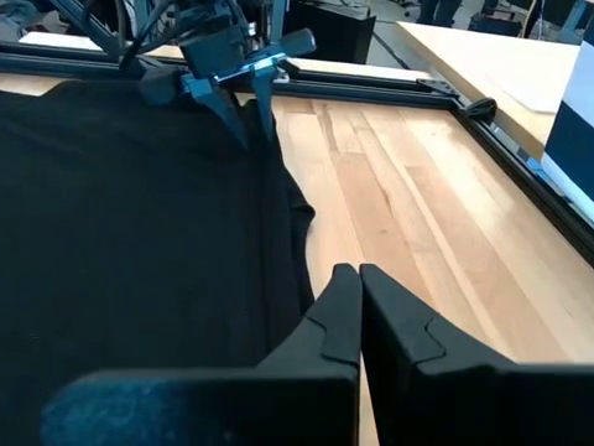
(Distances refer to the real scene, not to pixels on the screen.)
Between the point at (212, 60) and the point at (270, 284), the distance is 213 millimetres.
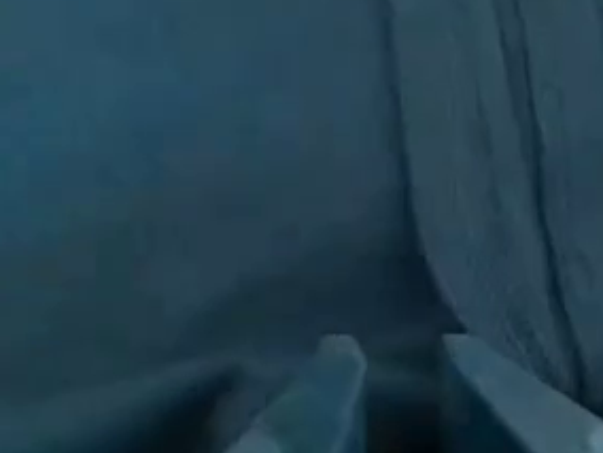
Between the point at (468, 26) and the point at (395, 181), the distance is 42 millimetres.
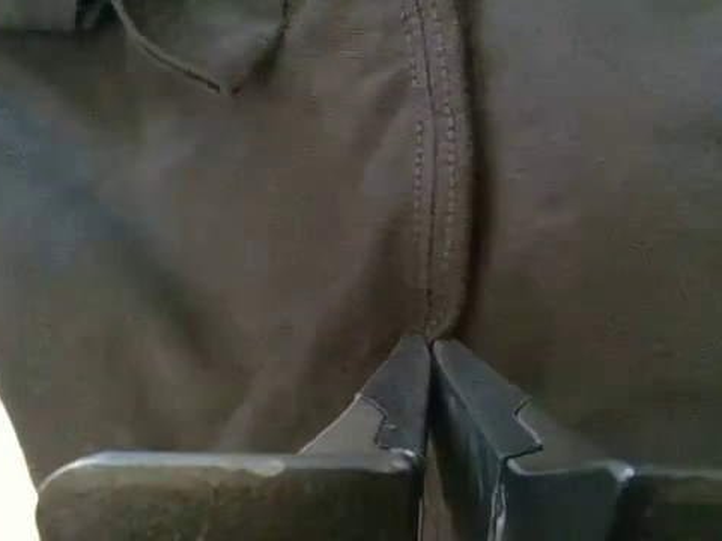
Between the point at (78, 101) and the point at (209, 105), the distance is 61 millimetres.
